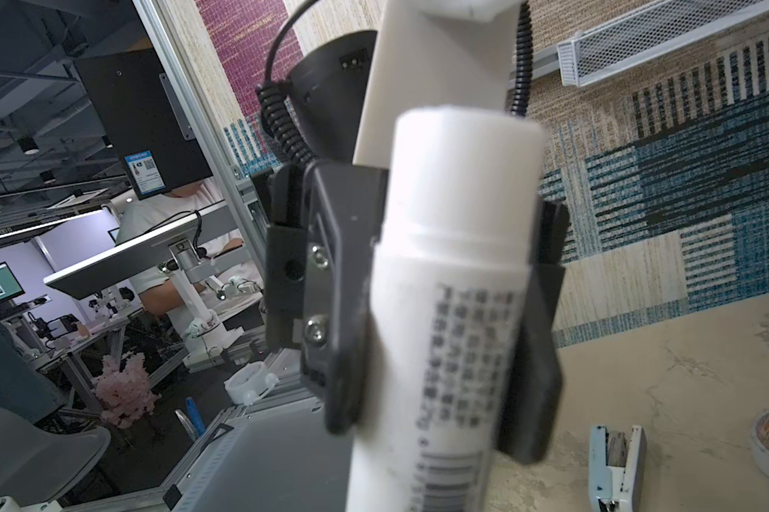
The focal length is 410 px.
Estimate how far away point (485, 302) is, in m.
0.057
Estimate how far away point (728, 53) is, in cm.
54.1
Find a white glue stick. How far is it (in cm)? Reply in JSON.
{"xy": [453, 250], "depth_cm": 5.7}
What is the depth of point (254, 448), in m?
0.740
